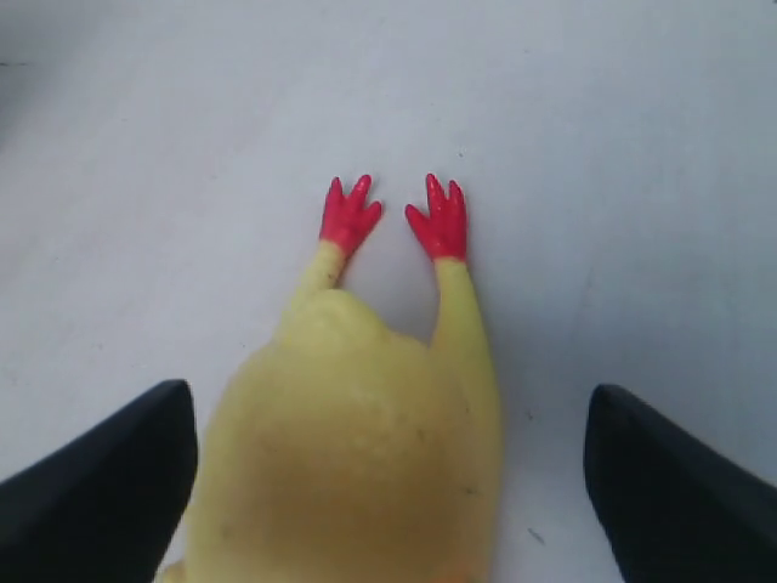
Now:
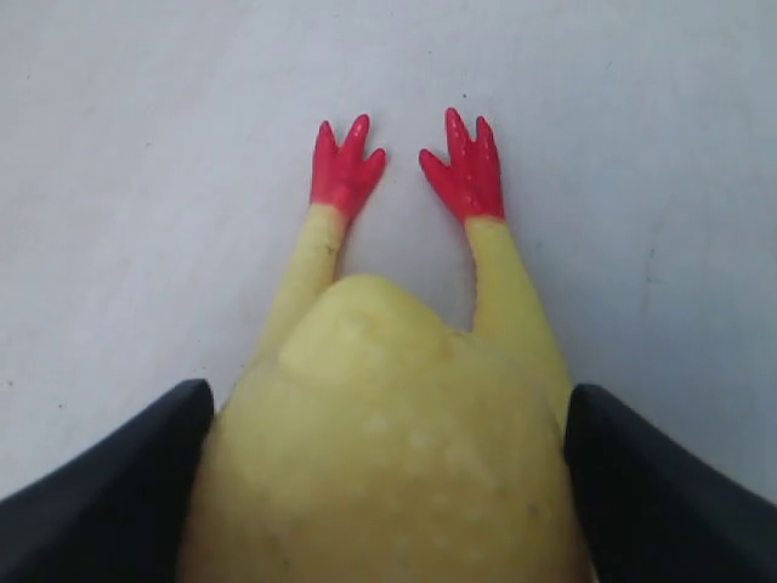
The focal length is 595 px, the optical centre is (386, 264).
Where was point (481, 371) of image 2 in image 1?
[409, 358]
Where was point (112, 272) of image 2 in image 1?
[165, 283]
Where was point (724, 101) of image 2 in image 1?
[655, 180]
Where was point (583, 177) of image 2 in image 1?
[533, 233]
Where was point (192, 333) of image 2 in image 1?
[221, 332]
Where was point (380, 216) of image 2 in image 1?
[372, 253]
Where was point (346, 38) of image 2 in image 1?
[362, 111]
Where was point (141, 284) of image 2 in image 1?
[186, 293]
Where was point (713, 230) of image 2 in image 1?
[628, 281]
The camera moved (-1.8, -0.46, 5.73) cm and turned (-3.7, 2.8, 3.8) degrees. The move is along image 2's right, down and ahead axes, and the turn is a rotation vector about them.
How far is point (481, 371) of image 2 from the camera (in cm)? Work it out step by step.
Same point in image 1: (409, 358)
Lens distortion: small
Corrected for the turn = (409, 358) rotated by (3.7, -2.8, -3.8) degrees = (385, 318)
Disparity in x = 385 - 481 = -96 px
Pixels from centre = 385 - 386 = -1 px
Depth = (focal length · move right - pixels from centre · move ahead) / disparity = (595 · (-1.8) - (-1) · 5.73) / (-96) = (-1071 - (-5.73)) / (-96) = -1065.27 / (-96) = 11.1 cm
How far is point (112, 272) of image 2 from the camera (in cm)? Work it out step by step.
Same point in image 1: (165, 283)
Lens distortion: small
Corrected for the turn = (165, 283) rotated by (3.7, -2.8, -3.8) degrees = (132, 260)
Disparity in x = 132 - 112 = 20 px
Pixels from centre = 132 - 386 = -254 px
Depth = (focal length · move right - pixels from centre · move ahead) / disparity = (595 · (-1.8) - (-254) · 5.73) / 20 = (-1071 - (-1455.42)) / 20 = 384.42 / 20 = 19.2 cm
